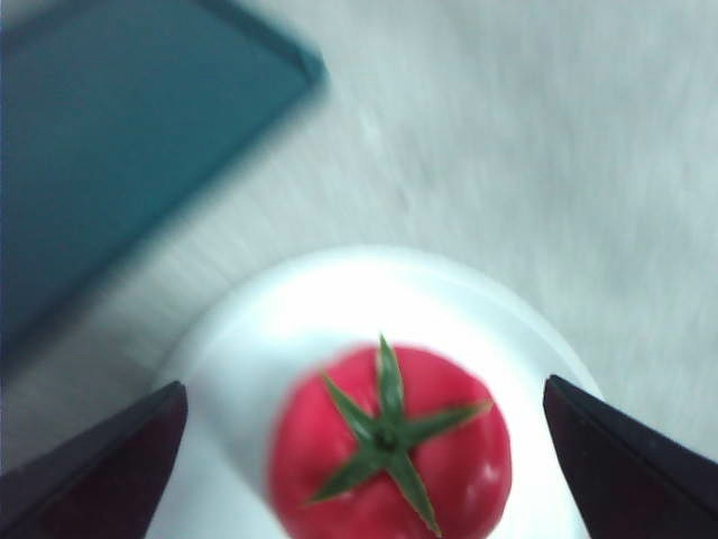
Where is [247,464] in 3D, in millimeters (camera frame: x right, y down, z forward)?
(-47, 75, 199)

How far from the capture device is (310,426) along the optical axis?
0.154 metres

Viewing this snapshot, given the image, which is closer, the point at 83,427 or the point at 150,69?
the point at 83,427

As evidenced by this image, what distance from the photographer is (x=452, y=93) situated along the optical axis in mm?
320

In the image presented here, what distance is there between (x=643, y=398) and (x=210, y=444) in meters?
0.196

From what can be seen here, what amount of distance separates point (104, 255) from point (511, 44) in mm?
289

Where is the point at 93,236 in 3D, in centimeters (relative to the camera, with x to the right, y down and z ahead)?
(-12.5, -1.5, 23.4)

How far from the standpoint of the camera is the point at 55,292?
217mm

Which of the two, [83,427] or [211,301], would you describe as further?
[211,301]

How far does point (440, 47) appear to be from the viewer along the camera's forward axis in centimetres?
33.9

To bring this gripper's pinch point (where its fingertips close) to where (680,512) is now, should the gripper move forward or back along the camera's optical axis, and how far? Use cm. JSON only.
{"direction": "back", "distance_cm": 4.7}

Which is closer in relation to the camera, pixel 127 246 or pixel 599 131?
pixel 127 246

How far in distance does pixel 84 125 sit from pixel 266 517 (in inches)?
8.38

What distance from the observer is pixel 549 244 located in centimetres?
27.6

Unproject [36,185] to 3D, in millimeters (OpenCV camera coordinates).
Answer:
(-158, -40, 244)

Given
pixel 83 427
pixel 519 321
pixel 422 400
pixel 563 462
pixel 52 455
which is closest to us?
pixel 52 455

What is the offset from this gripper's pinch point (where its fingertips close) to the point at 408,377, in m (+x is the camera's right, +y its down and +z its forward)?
(0.012, 0.005, 0.040)

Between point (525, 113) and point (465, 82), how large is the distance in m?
0.043

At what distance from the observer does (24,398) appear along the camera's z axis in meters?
0.202

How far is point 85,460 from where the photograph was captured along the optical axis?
0.283ft

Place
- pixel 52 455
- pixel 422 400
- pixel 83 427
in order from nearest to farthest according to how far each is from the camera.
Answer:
pixel 52 455, pixel 422 400, pixel 83 427

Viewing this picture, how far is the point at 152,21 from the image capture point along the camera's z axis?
12.11 inches

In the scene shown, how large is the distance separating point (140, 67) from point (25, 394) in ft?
0.608

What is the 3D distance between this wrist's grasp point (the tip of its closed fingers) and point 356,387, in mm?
37

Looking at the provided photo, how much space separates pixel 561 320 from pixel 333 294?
11.5 cm

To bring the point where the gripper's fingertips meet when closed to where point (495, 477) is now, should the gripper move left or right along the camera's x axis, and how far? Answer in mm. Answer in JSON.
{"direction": "right", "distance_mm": 37}

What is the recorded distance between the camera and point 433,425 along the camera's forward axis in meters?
0.151
